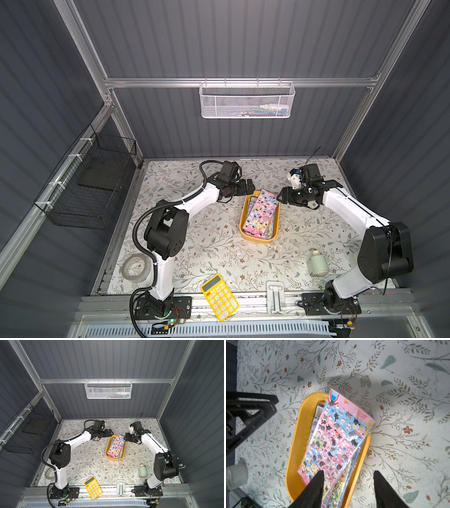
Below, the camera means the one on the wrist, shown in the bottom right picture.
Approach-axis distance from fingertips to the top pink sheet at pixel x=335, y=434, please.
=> 83 millimeters.
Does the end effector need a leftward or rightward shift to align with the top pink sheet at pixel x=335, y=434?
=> Left.
